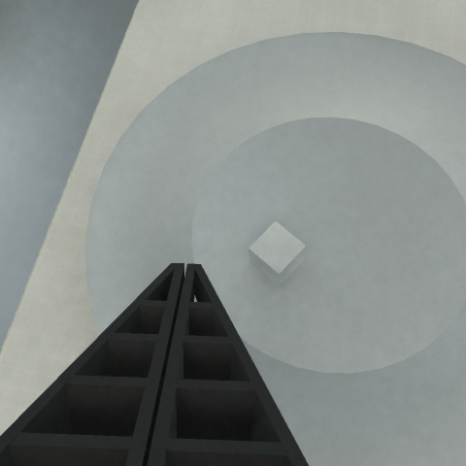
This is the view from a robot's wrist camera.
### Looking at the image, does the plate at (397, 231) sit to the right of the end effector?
Yes

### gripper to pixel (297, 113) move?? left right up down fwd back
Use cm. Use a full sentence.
Expressed in the hand's own frame, the displacement to pixel (297, 113) is 5.2cm right, 0.8cm up and 18.1cm forward.

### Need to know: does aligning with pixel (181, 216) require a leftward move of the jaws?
Yes

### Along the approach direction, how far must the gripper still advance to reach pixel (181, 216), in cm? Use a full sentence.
Projected onto the approach axis, the distance from the fingertips to pixel (181, 216) comes to 13.2cm.

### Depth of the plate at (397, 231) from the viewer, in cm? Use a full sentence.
The depth at the plate at (397, 231) is 26.2cm.

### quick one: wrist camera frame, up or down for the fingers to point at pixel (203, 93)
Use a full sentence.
To aim directly at pixel (203, 93), the end effector must shift, in its own camera frame, up.

